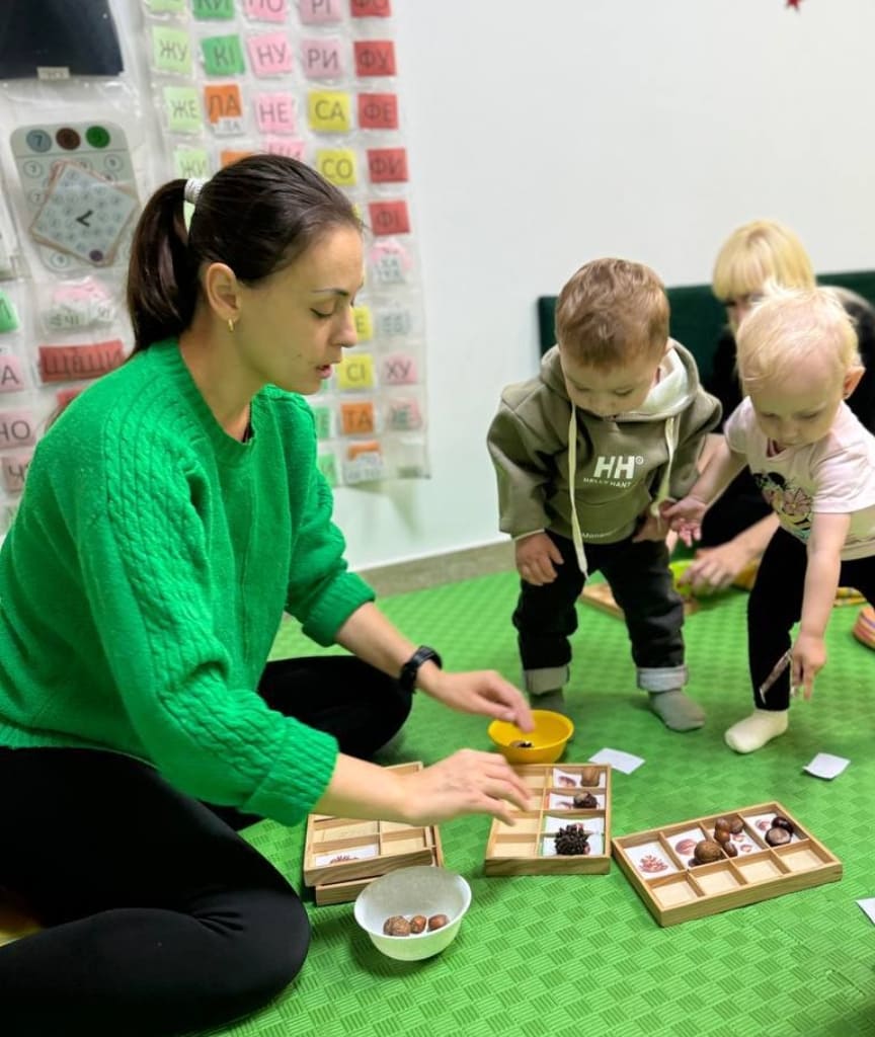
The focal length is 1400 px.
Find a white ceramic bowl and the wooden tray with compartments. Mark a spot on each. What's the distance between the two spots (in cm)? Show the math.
White ceramic bowl: pixel (409, 903), depth ≈ 151.2 cm
Wooden tray with compartments: pixel (727, 873), depth ≈ 154.1 cm
Difference in the image plane ≈ 35.1 cm
Depth difference = 154.1 - 151.2 = 2.9 cm
Total distance = sqrt(difference in the image plane^2 + depth difference^2) = sqrt(35.1^2 + 2.9^2) = 35.2 cm
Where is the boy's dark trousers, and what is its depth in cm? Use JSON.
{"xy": [629, 592], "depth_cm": 190.0}
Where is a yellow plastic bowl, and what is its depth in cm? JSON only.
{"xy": [538, 737], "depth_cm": 178.3}
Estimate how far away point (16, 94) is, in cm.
194.7
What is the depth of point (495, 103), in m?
2.242
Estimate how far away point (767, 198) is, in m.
2.540
